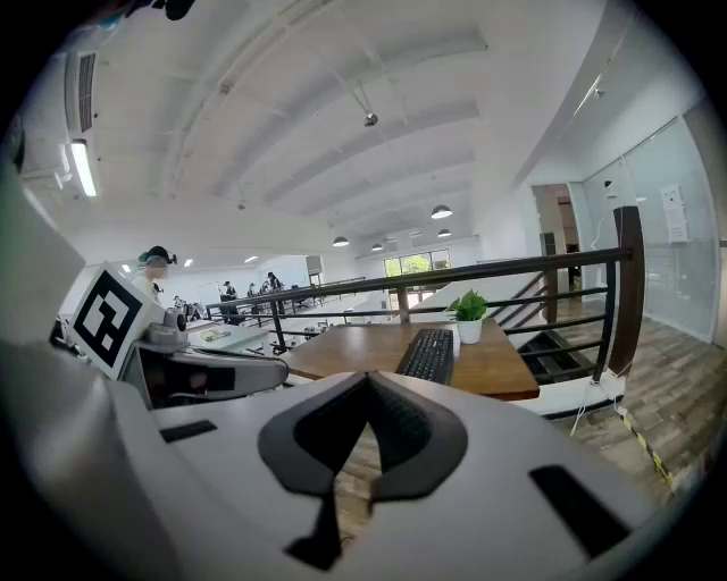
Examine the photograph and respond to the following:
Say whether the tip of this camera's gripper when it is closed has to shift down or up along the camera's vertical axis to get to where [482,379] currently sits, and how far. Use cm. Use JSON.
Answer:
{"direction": "down", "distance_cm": 19.3}

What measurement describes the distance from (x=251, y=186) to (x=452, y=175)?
490.6cm

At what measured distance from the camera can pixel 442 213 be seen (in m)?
3.936

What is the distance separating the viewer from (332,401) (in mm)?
72

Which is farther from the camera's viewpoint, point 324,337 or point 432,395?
point 324,337

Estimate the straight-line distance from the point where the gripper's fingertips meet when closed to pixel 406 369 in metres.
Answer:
0.423

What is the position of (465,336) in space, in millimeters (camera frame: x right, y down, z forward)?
(369, 187, 589)

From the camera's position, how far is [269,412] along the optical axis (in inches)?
2.12

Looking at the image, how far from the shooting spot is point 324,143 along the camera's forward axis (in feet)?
8.438

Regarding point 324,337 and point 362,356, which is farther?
point 324,337

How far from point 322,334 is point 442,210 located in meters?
4.170

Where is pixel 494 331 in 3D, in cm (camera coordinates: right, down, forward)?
(54.1, 19.0, 62.4)

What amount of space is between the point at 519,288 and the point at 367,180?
13.360 ft

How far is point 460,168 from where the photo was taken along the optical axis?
3.508 m

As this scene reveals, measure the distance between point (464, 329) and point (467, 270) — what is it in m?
0.426

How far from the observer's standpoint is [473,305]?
568 mm

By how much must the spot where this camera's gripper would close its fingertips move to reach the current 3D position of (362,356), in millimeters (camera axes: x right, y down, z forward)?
(-15, 226, 551)

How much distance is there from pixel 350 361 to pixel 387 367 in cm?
16.0

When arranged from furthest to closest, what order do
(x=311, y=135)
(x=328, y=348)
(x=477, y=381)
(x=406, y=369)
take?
(x=311, y=135)
(x=328, y=348)
(x=406, y=369)
(x=477, y=381)

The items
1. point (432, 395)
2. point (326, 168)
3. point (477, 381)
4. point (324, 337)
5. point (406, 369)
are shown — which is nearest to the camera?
point (432, 395)

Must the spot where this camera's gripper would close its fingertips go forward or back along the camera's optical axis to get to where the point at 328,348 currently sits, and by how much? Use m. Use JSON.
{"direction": "forward", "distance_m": 0.680}

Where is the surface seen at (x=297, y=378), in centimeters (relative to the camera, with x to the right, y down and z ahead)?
(-28.2, 36.0, 60.1)

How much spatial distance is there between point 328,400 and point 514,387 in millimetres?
481

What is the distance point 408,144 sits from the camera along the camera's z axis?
2.910m

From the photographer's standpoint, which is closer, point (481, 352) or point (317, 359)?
point (481, 352)

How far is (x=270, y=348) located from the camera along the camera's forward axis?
3.975 ft

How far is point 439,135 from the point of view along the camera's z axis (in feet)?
8.581
